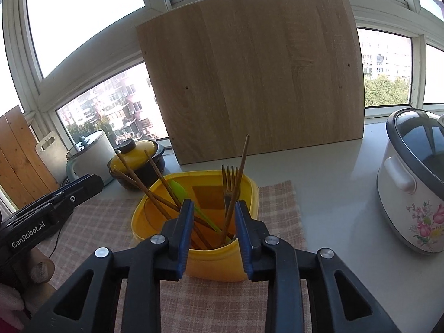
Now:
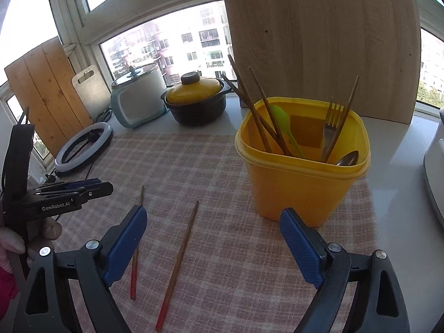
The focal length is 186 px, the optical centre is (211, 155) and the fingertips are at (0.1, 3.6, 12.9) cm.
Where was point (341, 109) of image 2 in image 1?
[234, 174]
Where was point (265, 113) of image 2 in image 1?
[163, 191]
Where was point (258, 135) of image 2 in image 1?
[159, 212]
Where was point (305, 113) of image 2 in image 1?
[204, 183]
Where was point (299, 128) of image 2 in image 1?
[204, 194]
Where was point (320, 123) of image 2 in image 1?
[219, 189]
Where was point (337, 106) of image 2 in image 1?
[230, 172]
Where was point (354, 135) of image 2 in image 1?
[250, 196]
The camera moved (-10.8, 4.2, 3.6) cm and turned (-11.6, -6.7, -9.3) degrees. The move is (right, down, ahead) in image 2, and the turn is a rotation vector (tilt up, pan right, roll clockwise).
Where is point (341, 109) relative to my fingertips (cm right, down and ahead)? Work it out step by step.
Match in image 1: (234, 174)
Lens distortion: too large to triangulate
Depth by eye ≈ 18.7 cm
Right of the camera ≈ 16.3 cm
Down from the camera ≈ -5.8 cm
From the fingertips = (right, down, depth) - fingertips = (16.3, -5.8, 18.7) - (0.1, 3.6, 12.9) = (16.2, -9.4, 5.8) cm
Between the fingers? no
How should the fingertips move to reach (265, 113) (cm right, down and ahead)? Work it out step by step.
Match in image 1: (163, 191)
Lens distortion: small
Without the rotation = (163, 191) rotated by (11.6, 6.7, 9.3) degrees = (184, 146)
Disparity in x = 184 - 265 = -81 px
Pixels from centre = 184 - 211 = -27 px
Depth = (focal length * move right - pixels from centre * move ahead) / disparity = (186 * (-10.8) - (-27) * 3.6) / (-81) = (-2008.8 - (-97.2)) / (-81) = -1911.6 / (-81) = 23.6 cm
Right of the camera ≈ 7.2 cm
Down from the camera ≈ -5.6 cm
From the fingertips = (right, down, depth) - fingertips = (7.2, -5.6, 23.6) - (0.1, 3.6, 12.9) = (7.1, -9.2, 10.7) cm
Between the fingers? no
